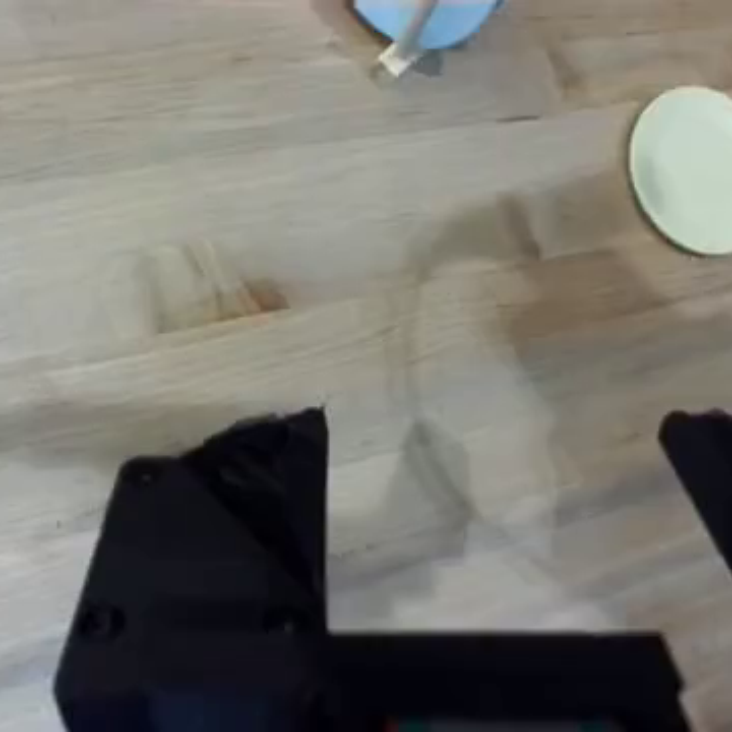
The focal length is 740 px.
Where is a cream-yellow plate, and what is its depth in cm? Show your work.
Location: (706, 181)
Endpoints: (703, 88), (703, 253)
Size in pixels = 253 − 88 = 165 px
Physical size ≈ 11.4 cm
Distance from the camera = focal length × physical size / size in pixels = 740 × 11.4 / 165 = 51.1 cm
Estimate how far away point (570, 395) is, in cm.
45.0
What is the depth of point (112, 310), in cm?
38.7
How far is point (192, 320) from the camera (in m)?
0.397
